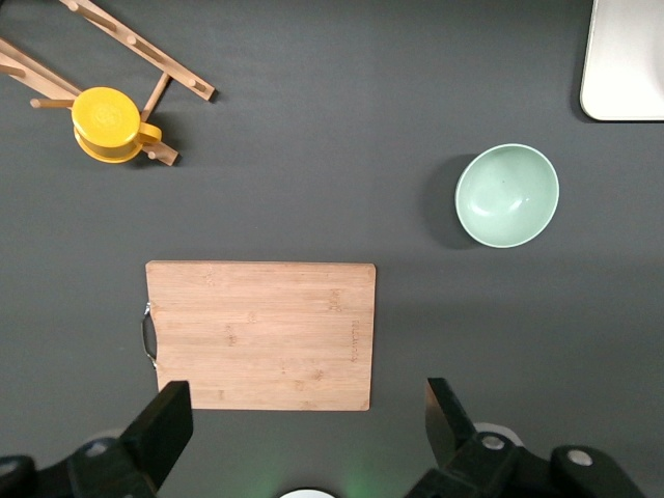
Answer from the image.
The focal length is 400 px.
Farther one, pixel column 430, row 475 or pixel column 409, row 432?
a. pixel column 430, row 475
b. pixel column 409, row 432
b.
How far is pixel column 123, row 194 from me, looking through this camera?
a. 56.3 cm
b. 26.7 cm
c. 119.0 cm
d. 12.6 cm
a.
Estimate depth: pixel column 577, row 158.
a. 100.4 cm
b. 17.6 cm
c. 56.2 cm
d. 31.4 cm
c.
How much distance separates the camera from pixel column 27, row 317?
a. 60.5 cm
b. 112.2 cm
a.
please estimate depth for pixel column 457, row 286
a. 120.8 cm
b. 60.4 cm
b.
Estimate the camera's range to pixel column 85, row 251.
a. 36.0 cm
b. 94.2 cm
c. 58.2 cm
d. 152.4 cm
c.
